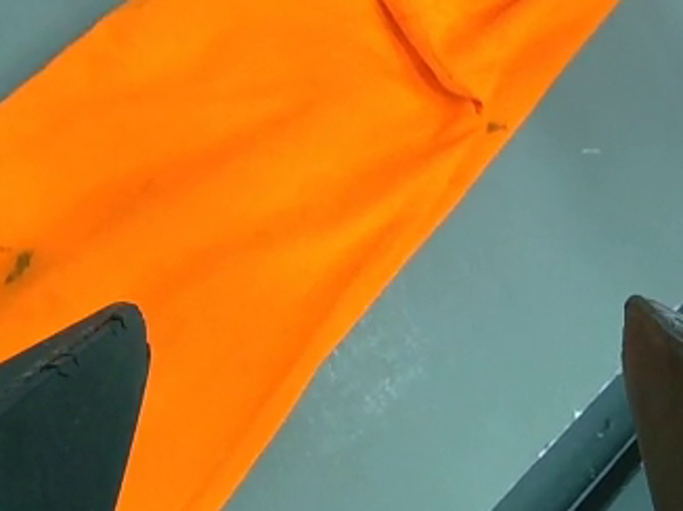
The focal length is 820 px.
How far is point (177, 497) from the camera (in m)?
0.280
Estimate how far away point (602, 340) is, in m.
0.387
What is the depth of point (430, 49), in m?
0.345
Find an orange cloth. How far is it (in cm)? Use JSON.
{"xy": [231, 162], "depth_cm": 30.4}
